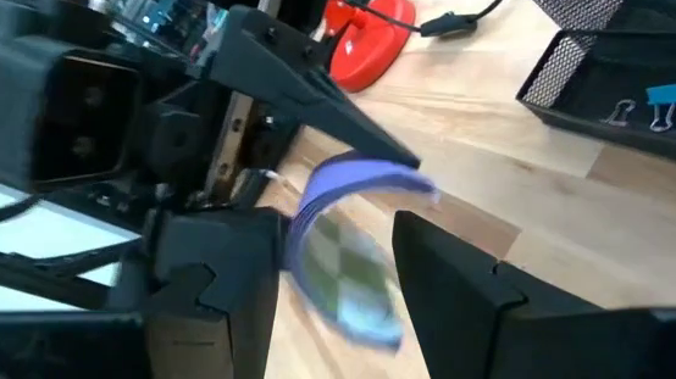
Sideways move to line up with the organizer near (599, 67), please. [inches] Leave out the unit. Positive means left.
Answer:
-7.2
The blue binder clip closer than 4.4 in to the fingertips?
Answer:
No.
How far into the scene is the organizer near (599, 67), counting from the camera in inches? Leave out the unit.
Answer:
10.2
